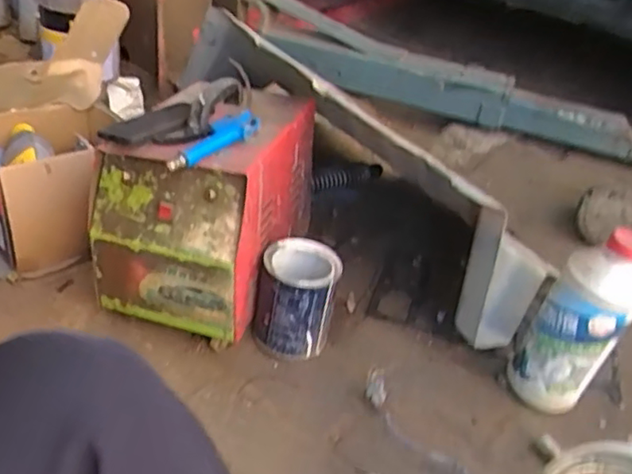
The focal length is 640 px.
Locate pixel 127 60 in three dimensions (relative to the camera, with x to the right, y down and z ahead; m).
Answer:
(-0.479, -0.450, 1.598)

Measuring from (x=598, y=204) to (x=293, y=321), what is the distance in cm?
62.6

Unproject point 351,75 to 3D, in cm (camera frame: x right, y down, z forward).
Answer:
(8.5, -38.4, 152.6)

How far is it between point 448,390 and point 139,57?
1.130 m

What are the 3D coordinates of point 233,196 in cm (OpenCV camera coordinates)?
(-10.4, -5.2, 79.7)

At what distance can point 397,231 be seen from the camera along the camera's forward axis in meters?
1.162

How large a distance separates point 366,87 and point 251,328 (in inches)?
31.62

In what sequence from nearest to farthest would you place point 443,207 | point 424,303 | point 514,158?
point 424,303 < point 443,207 < point 514,158

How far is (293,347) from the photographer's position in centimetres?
87.9

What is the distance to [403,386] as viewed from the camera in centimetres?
87.6

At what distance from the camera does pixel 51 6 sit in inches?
48.35

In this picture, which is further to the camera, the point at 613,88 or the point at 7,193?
the point at 613,88

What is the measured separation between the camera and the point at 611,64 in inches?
55.45

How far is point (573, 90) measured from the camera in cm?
150.6

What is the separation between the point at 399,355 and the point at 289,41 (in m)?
0.942

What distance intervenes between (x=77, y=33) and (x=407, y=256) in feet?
2.485

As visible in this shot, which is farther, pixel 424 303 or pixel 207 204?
pixel 424 303

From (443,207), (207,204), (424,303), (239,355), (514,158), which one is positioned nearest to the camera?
(207,204)

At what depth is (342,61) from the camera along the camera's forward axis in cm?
152.5

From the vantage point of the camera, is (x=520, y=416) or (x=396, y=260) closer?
(x=520, y=416)

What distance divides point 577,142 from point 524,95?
15.0 cm

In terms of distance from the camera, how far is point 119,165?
82.9 cm

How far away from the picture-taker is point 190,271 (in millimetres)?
819
